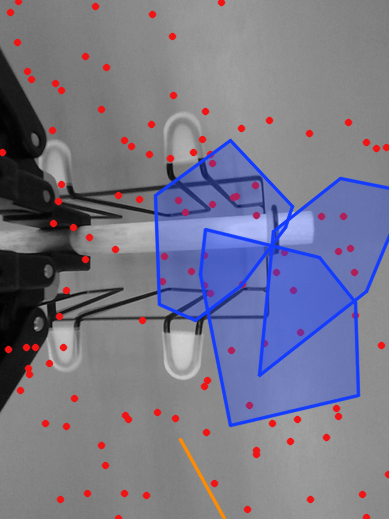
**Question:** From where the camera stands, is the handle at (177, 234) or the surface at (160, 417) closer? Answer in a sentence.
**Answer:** It looks like the handle at (177, 234) is nearer.

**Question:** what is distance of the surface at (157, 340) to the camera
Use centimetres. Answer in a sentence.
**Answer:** It's 42.8 cm away.

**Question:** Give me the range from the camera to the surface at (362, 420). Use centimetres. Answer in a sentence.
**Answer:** The camera is 39.1 cm from the surface at (362, 420).

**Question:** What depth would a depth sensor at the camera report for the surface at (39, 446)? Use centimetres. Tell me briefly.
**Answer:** Somewhere near 44.7 cm.

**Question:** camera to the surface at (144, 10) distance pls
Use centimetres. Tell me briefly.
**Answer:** 44.2 cm, roughly.

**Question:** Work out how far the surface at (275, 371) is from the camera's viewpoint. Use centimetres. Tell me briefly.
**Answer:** Estimated at 40.6 cm.

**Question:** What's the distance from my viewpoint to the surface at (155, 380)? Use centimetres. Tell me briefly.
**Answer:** 42.7 cm.

